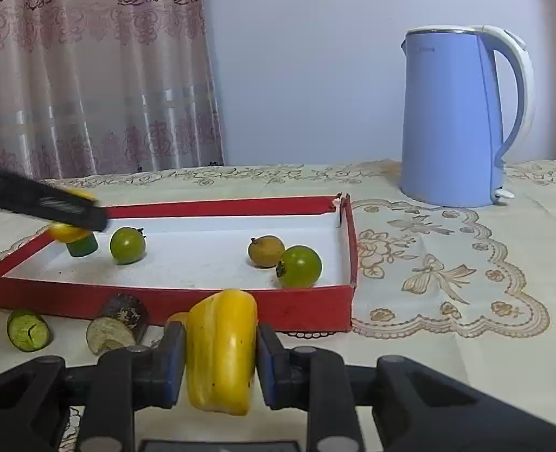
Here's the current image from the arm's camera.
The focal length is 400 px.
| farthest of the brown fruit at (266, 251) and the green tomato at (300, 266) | the brown fruit |
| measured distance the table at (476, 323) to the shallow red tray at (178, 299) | 21 centimeters |
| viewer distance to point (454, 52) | 44 centimeters |
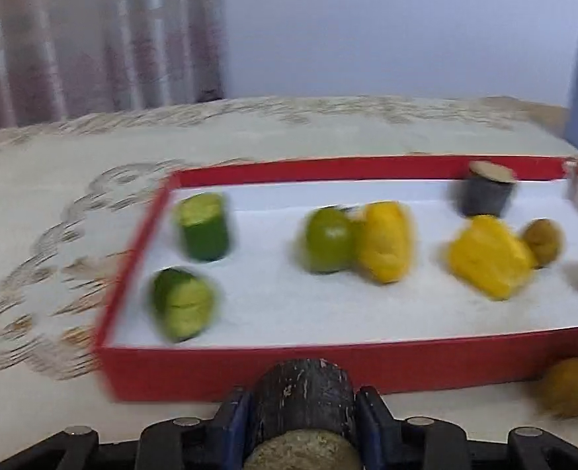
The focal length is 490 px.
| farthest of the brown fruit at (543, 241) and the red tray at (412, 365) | the brown fruit |
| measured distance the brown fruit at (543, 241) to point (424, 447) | 22 centimeters |
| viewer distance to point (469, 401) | 19 centimeters |
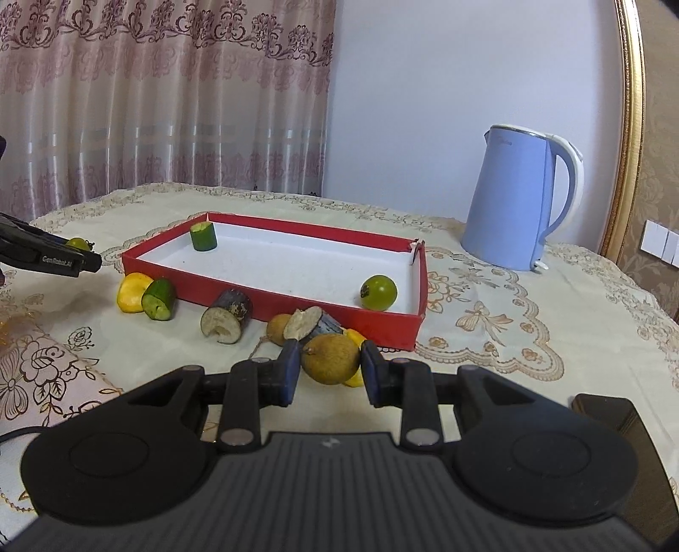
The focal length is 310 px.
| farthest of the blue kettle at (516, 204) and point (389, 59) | point (389, 59) |
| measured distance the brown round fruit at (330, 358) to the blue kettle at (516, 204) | 45 centimeters |
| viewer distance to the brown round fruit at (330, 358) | 12 centimeters |
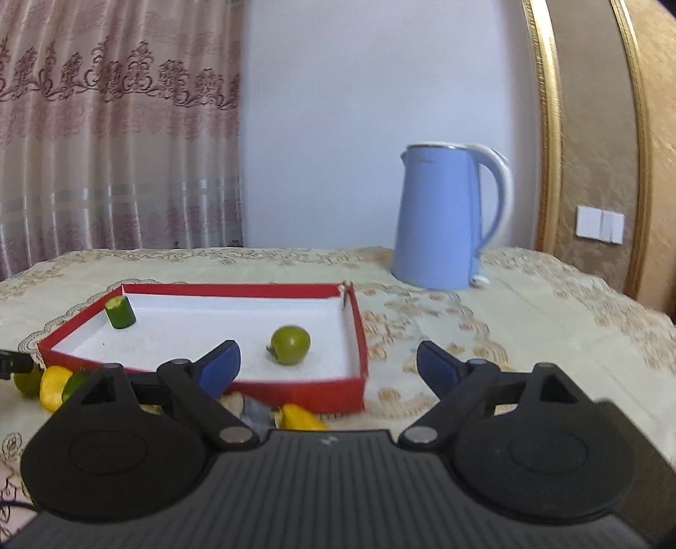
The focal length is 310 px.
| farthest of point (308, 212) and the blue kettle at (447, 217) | point (308, 212) |
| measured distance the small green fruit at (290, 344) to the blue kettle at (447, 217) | 32 centimeters |
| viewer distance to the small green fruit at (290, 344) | 27 centimeters |
